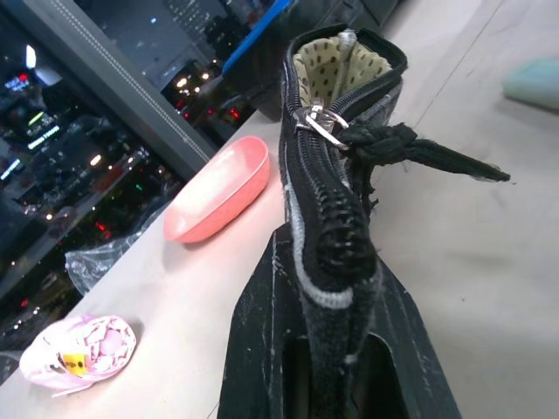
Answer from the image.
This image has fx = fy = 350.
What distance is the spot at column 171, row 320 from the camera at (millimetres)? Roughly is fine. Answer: I'd say 325 millimeters.
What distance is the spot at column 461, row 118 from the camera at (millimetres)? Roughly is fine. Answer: I'd say 240 millimeters.
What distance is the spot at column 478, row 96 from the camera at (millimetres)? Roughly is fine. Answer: I'd say 245 millimeters.
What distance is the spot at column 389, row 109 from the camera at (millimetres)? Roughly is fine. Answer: I'd say 120 millimeters.
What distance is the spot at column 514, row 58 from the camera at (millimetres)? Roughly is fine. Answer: I'd say 248 millimeters.
